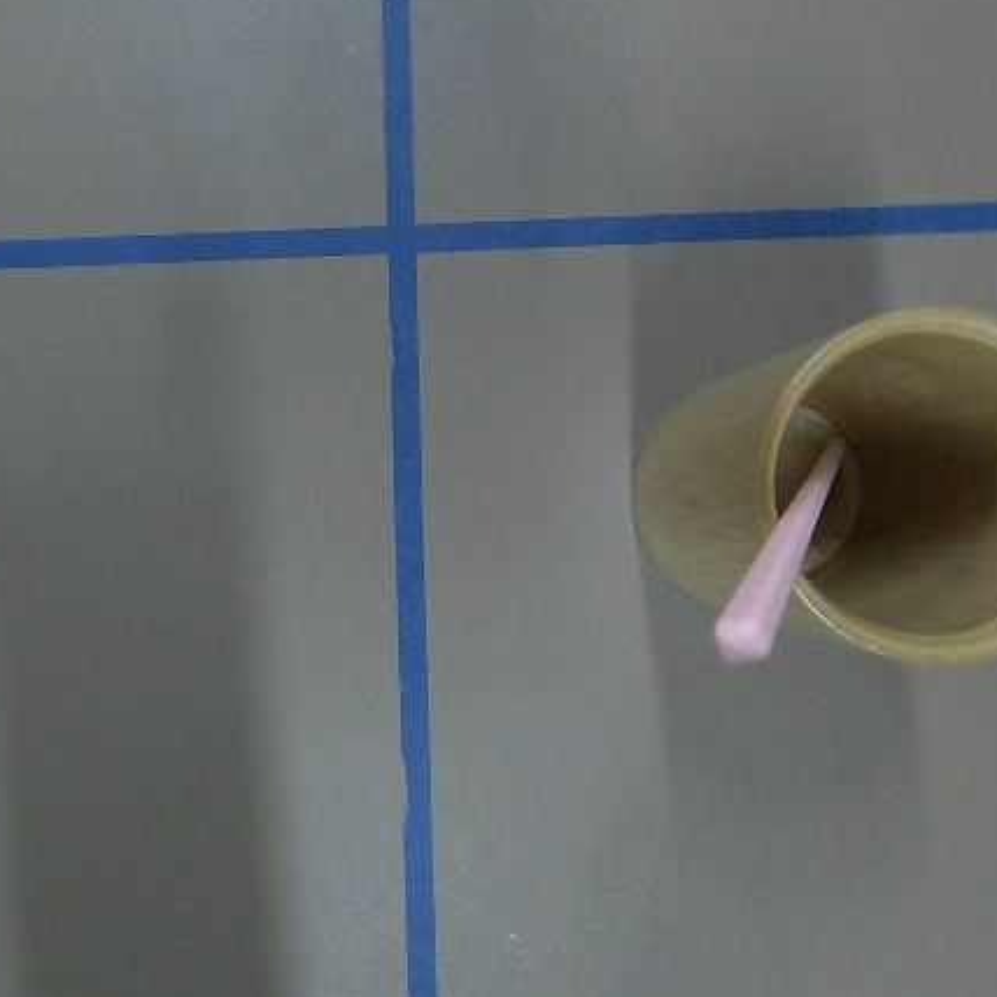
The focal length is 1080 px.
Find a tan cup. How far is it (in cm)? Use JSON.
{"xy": [951, 539], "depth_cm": 29.5}
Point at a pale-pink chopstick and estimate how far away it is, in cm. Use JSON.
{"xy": [748, 620], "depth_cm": 16.6}
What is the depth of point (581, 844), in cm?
36.8
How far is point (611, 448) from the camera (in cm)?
37.1
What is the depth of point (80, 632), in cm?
37.7
